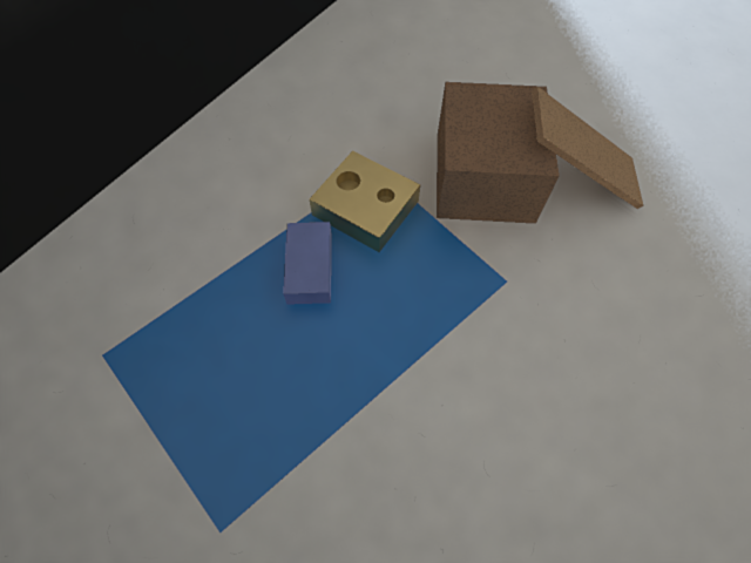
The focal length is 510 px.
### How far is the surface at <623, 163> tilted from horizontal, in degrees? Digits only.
35

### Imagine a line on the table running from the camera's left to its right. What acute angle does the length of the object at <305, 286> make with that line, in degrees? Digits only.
88

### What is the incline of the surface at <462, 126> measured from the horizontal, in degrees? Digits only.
0

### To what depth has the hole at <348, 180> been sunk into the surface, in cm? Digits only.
1.5

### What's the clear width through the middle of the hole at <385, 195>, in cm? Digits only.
1.9

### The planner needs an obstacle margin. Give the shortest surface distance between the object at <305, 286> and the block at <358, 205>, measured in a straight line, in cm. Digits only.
0.9

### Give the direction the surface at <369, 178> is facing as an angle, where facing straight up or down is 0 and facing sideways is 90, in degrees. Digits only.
0

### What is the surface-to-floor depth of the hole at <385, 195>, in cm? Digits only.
1.3

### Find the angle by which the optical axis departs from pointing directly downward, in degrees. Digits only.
28

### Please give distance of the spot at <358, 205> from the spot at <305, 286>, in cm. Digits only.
10.6

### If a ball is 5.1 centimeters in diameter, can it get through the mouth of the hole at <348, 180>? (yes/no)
no

